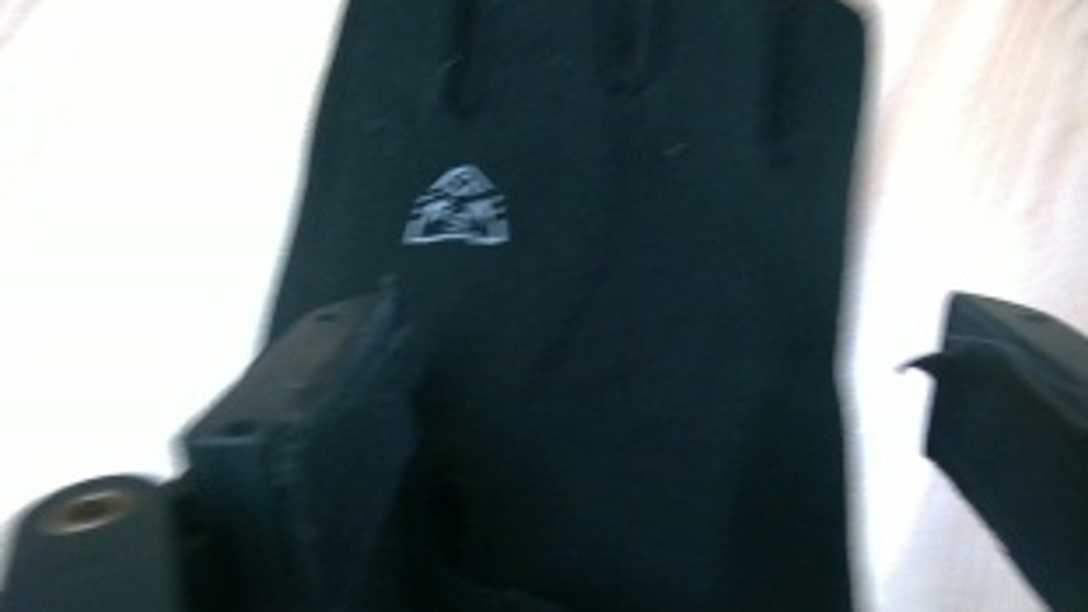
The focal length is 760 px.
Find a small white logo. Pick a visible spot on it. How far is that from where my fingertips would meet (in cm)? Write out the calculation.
Where the fingertips would meet: at (687, 370), depth ≈ 11.2 cm
Small white logo: at (456, 215), depth ≈ 15.4 cm
Forward = object depth − fingertip depth = 15.4 − 11.2 = 4.2 cm
Right of the fingertips ≈ -4.3 cm
Down from the fingertips ≈ -3.1 cm
Total distance = √(forward² + right² + down²) = √(4.2² + (-4.3)² + (-3.1)²) = 6.8 cm
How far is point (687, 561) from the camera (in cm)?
12.4
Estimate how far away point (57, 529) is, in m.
0.065
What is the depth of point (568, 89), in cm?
16.6
